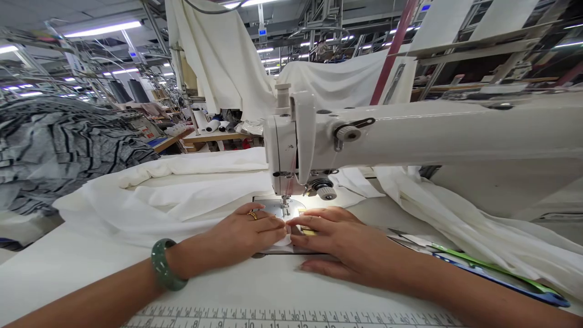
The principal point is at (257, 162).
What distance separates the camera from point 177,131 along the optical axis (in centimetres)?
94.0

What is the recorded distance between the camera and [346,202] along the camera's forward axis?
0.266m

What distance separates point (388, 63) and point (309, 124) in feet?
2.178

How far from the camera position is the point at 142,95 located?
944 mm

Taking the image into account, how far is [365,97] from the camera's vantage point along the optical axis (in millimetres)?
669

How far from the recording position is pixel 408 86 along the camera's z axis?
1.900 ft

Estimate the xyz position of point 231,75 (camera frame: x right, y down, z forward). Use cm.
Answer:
(-12.1, -54.0, 66.9)

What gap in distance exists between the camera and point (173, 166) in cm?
43.5

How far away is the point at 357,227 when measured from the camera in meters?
0.177

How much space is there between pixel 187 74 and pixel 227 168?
771 mm

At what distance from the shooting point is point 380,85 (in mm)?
499

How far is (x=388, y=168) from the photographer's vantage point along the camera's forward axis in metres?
0.281

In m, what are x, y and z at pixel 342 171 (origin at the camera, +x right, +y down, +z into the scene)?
(0.215, 0.032, 0.354)

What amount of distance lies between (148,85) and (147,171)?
19.383ft

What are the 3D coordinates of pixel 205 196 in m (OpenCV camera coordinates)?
(-0.104, 0.092, 0.287)
